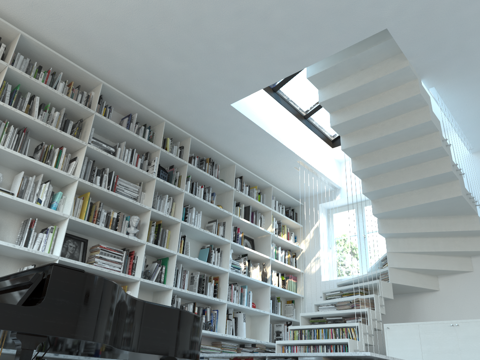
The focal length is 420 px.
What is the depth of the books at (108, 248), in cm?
406.0
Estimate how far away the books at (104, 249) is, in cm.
405.1
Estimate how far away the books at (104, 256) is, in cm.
402.8
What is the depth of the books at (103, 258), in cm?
401.4
